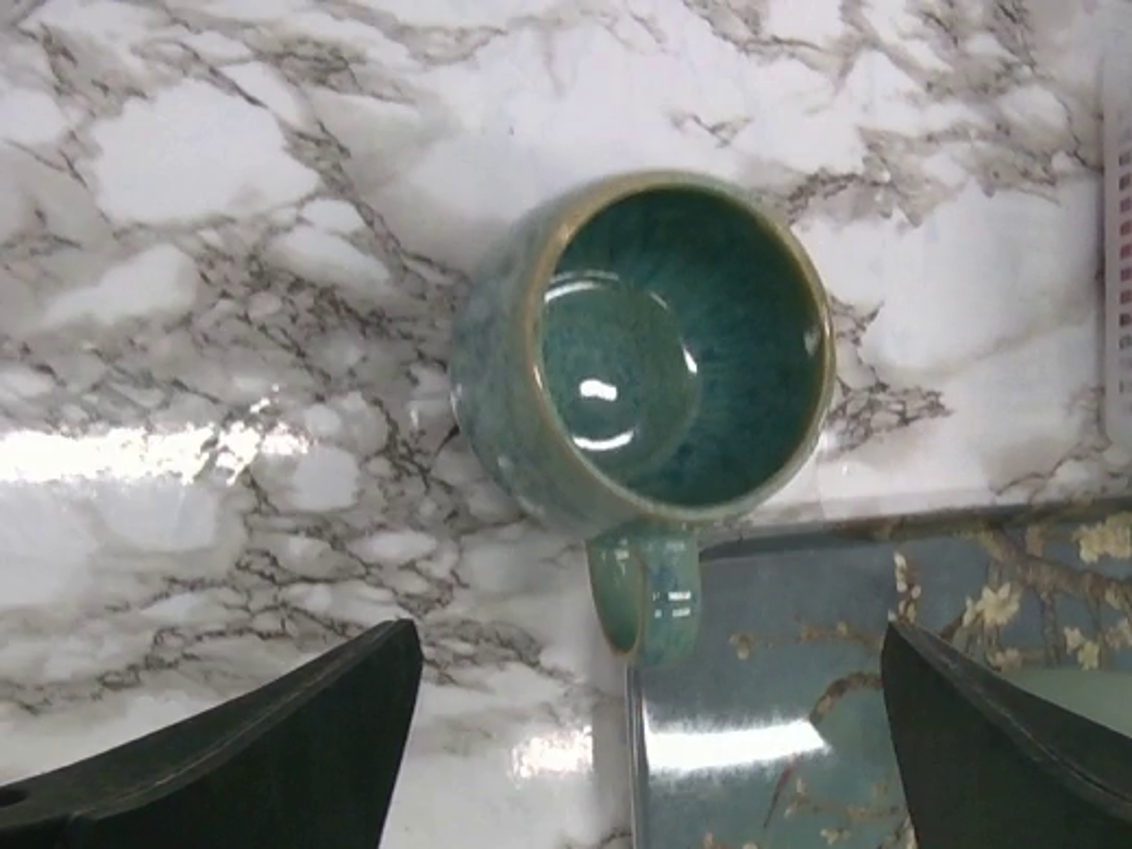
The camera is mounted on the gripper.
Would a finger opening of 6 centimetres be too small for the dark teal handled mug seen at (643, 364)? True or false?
true
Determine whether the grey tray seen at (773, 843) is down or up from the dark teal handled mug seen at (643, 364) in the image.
down
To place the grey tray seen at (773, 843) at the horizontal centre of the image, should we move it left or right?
left
